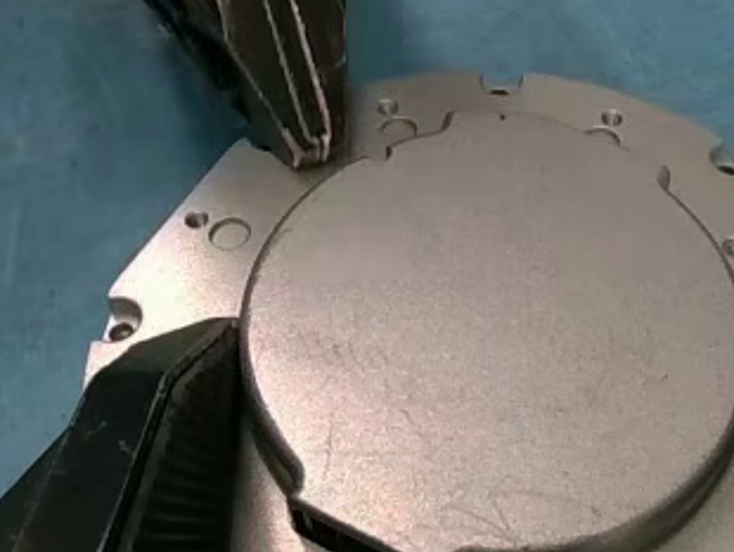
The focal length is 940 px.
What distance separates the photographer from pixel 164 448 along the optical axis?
0.253 feet

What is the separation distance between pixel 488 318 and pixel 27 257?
97 millimetres

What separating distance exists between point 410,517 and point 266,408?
0.059 feet

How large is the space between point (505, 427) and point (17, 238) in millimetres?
108

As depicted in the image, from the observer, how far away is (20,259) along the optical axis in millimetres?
163

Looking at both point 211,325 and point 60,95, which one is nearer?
point 211,325

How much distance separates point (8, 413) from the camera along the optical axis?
5.77 inches

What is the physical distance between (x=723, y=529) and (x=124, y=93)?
138 millimetres

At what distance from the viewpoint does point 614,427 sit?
91 millimetres

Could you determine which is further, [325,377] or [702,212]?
[702,212]

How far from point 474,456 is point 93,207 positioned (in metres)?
0.10

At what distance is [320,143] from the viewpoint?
11.7 cm

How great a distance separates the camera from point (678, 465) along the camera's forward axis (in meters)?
0.09

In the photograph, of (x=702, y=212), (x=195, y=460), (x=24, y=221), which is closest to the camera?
(x=195, y=460)

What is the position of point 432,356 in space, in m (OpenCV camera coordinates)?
(0.007, 0.008, 0.096)

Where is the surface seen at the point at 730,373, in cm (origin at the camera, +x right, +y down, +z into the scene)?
(3.7, 1.0, 9.4)

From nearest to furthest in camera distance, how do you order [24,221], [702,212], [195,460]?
[195,460] → [702,212] → [24,221]

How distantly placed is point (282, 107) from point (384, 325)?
0.03 metres

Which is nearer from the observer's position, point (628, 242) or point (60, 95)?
point (628, 242)

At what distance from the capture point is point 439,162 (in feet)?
0.37

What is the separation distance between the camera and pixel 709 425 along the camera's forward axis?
91mm

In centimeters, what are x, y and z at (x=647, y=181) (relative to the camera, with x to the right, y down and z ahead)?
(3.3, -1.1, 10.9)

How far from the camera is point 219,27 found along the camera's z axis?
115 mm
